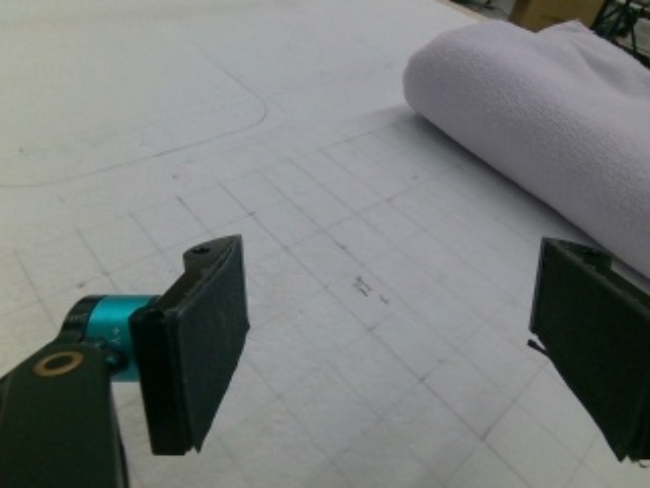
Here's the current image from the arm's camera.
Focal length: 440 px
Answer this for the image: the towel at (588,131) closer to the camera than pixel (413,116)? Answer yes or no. Yes.
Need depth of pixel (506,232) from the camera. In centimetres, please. 20.3 cm.
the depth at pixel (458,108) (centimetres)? 23.0 cm.
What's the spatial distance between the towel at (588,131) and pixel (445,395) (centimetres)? 14.1 cm.
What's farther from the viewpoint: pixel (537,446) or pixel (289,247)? Pixel (289,247).
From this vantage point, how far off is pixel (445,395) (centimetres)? 13.8 cm.
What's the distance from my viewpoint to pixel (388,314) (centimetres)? 15.8 cm.
